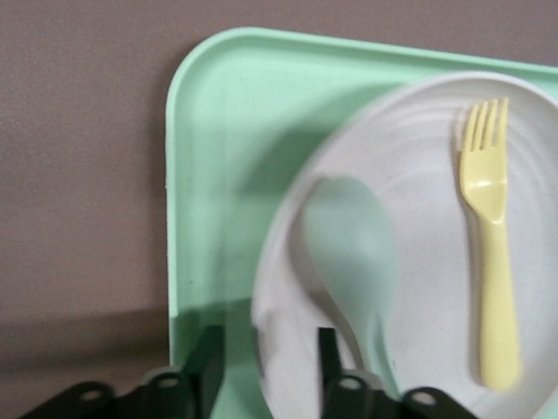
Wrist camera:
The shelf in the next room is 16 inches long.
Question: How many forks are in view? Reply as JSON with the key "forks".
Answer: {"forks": 1}

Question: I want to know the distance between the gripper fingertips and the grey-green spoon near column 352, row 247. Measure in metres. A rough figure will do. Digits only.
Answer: 0.06

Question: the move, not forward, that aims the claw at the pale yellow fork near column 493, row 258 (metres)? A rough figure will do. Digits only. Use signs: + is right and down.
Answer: [0.11, -0.03]

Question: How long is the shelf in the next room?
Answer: 16 inches

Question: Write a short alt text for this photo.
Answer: A plate holding two pieces of cutlery sits on a tray, with black gripper fingers at the bottom edge.

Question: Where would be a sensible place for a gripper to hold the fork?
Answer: By its handle, not the tines

